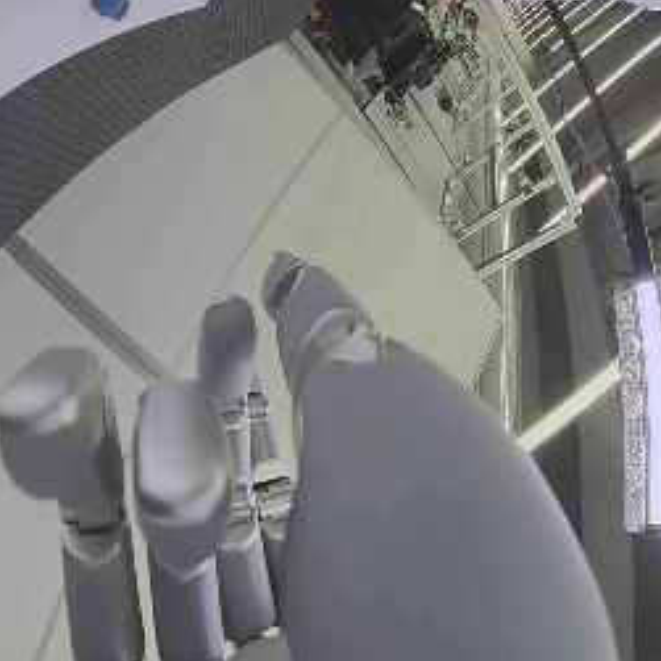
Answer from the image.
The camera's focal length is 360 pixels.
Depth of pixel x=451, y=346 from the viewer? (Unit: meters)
1.48 m.

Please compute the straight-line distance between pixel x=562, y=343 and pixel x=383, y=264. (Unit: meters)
1.93 m.

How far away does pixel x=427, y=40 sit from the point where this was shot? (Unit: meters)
1.59 m.

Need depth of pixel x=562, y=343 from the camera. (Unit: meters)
2.41 m.

